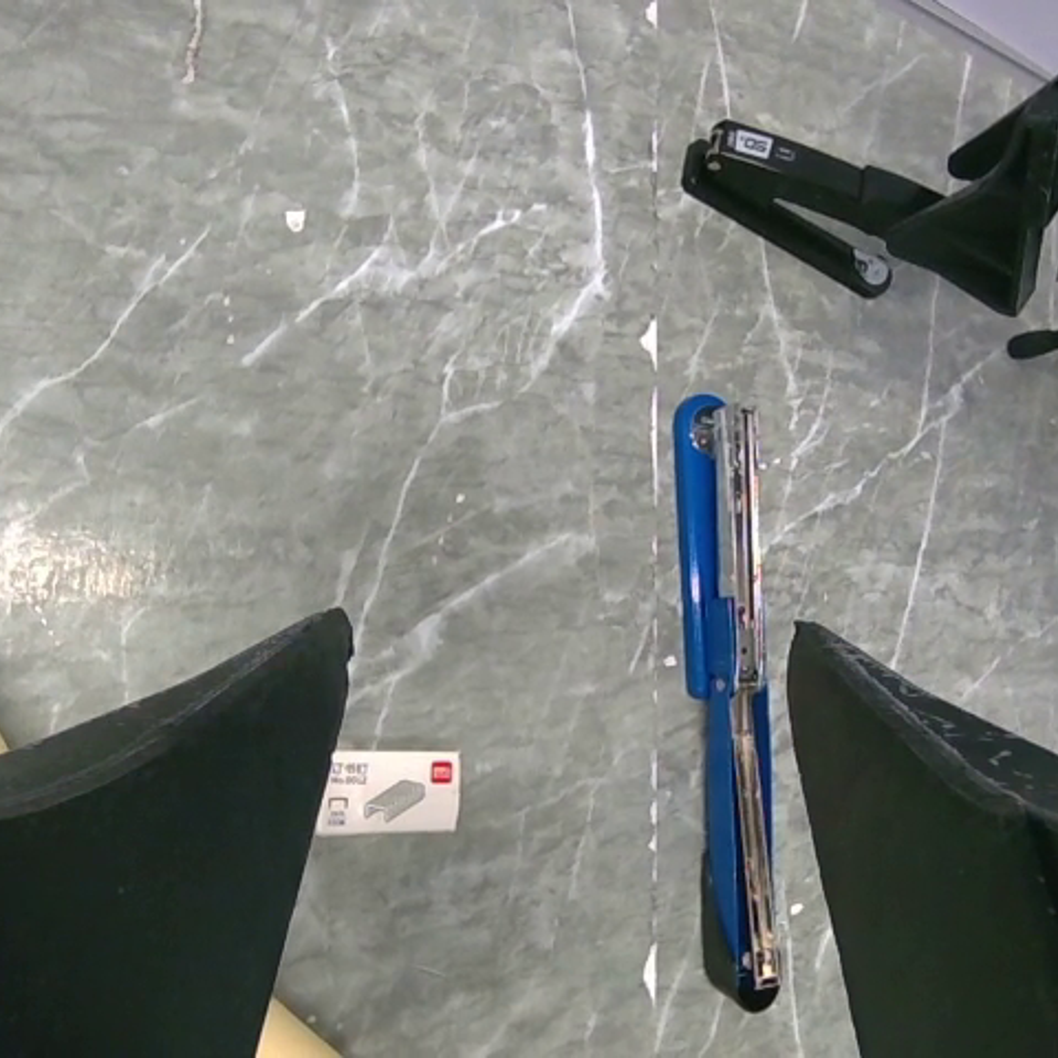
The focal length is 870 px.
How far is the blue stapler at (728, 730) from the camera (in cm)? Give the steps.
Real span ≈ 28.5 cm
Opposite edges: (713, 397), (741, 1004)
Apparent span = √((741 − 713)² + (1004 − 397)²) = 608 px
Distance from the camera = focal length × real span / apparent span = 870 × 28.5 / 608 = 40.8 cm
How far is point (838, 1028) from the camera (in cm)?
43.2
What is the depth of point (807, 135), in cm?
52.6
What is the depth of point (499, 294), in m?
0.403
